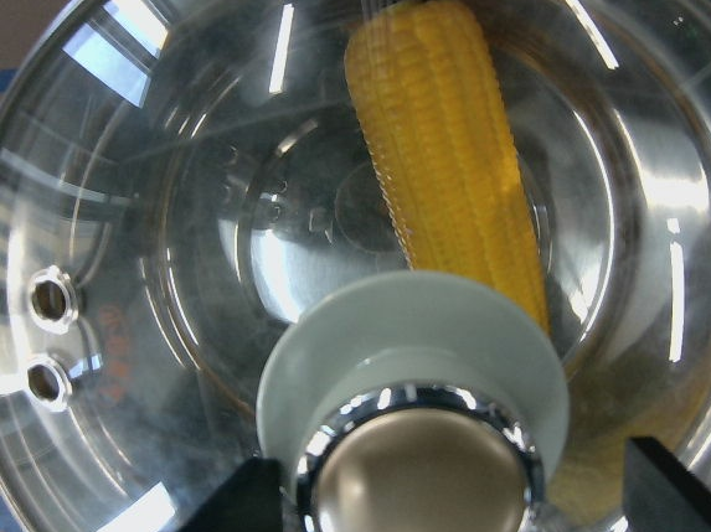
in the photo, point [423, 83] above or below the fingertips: Above.
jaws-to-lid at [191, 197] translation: 3.7 inches to the left, 2.7 inches up and 2.7 inches forward.
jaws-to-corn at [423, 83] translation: 0.2 inches to the left, 4.1 inches up and 1.1 inches forward.
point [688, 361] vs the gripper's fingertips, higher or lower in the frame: Higher.
